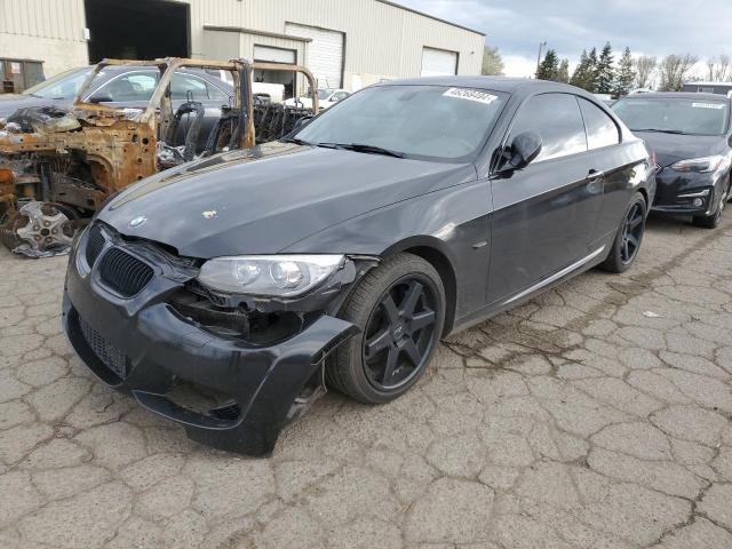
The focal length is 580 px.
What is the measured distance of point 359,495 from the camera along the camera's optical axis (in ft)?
7.24

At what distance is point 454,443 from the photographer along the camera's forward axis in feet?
8.37

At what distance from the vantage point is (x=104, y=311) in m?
2.37

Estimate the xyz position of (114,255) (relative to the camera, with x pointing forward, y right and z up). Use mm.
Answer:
(2469, -1066, 80)

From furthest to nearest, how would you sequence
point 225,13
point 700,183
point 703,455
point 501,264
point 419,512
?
point 225,13 > point 700,183 > point 501,264 > point 703,455 > point 419,512

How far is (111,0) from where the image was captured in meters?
23.0

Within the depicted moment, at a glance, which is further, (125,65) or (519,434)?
(125,65)

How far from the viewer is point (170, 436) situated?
248 centimetres

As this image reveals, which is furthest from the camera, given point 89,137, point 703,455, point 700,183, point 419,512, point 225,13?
point 225,13

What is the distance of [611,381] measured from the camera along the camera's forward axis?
3172 mm

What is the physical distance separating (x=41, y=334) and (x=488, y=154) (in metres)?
2.74

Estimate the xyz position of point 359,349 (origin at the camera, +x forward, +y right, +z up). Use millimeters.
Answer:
(2455, -27, -316)

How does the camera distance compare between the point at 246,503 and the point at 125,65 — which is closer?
the point at 246,503

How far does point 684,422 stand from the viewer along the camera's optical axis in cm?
281

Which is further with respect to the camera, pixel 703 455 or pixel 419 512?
pixel 703 455

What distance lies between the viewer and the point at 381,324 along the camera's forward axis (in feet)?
8.59

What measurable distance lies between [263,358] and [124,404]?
1.00 meters

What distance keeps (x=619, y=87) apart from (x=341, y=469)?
244ft

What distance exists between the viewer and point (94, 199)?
4.99 metres

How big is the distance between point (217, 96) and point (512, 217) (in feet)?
19.8

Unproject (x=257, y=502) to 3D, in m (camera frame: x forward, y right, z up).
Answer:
(2.14, -0.40, -0.84)

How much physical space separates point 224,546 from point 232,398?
0.50m

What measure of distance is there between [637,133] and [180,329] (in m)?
6.82
